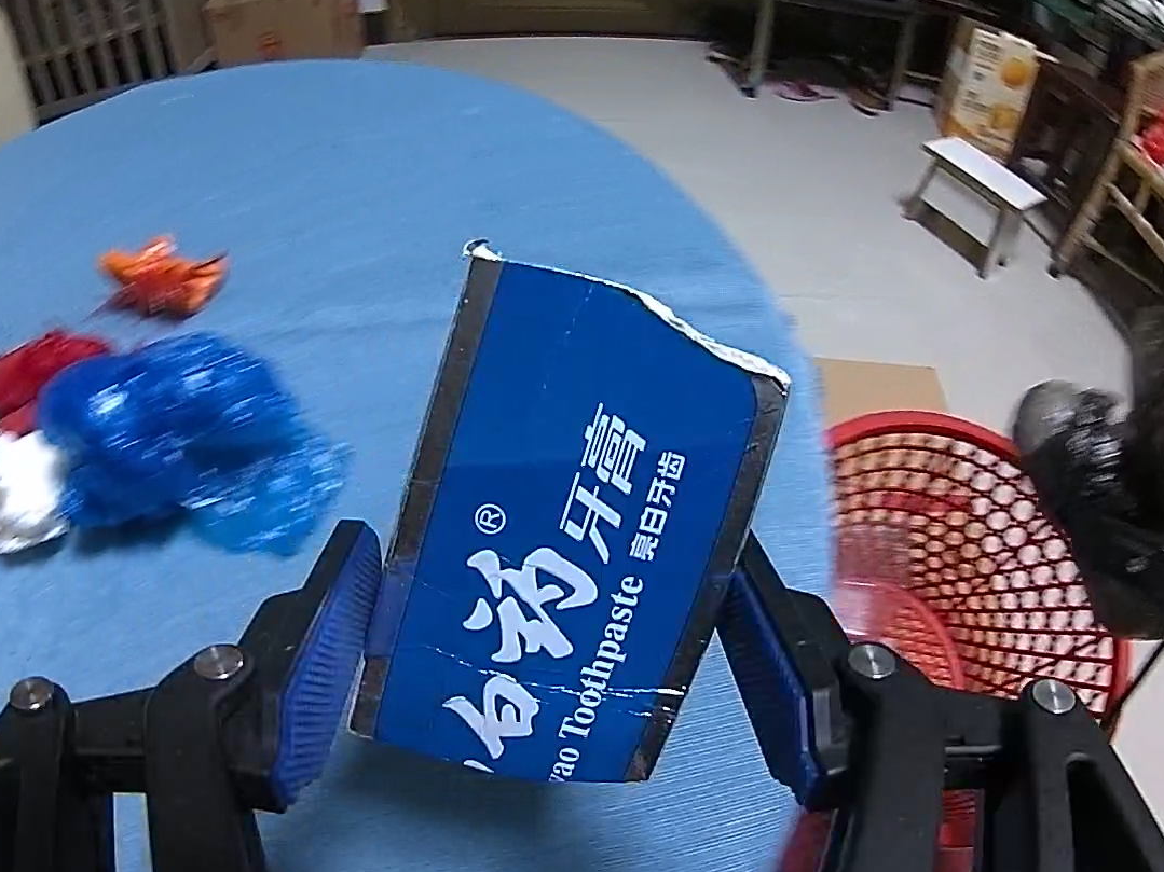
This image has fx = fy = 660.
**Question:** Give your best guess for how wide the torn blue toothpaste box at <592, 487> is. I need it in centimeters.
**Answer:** 5.4 centimeters.

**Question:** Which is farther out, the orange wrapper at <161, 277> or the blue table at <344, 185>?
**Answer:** The blue table.

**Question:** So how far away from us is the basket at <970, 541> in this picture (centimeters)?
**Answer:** 35.0 centimeters.

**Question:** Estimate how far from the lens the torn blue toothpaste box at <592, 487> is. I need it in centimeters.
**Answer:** 10.0 centimeters.

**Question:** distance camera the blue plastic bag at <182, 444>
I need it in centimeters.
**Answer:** 21.5 centimeters.

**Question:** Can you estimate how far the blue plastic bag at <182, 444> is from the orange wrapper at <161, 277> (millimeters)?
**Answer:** 141 millimeters.

